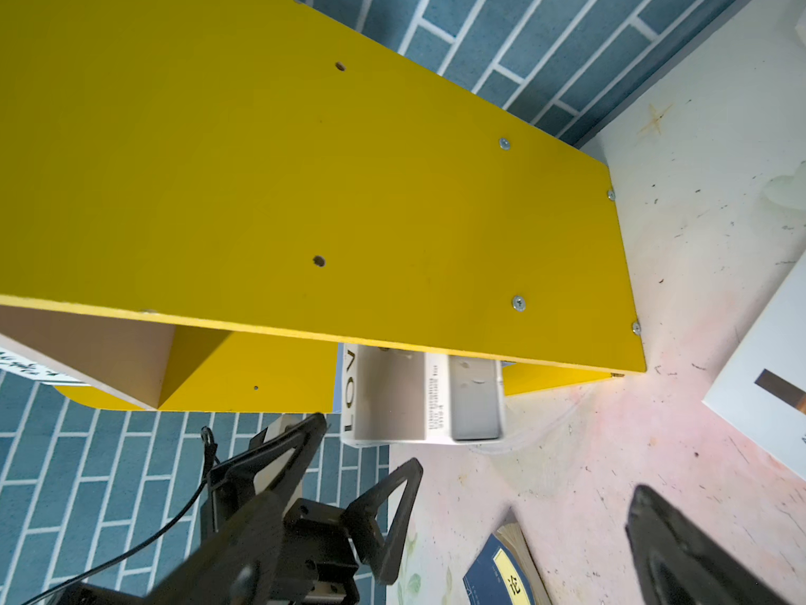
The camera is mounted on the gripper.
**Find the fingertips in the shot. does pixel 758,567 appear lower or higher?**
In the shot, pixel 758,567 appears lower than the fingertips.

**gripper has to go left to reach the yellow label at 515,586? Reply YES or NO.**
NO

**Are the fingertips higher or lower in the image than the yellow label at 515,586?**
The fingertips are higher in the image.

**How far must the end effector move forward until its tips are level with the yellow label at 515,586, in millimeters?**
Estimated 150 mm.

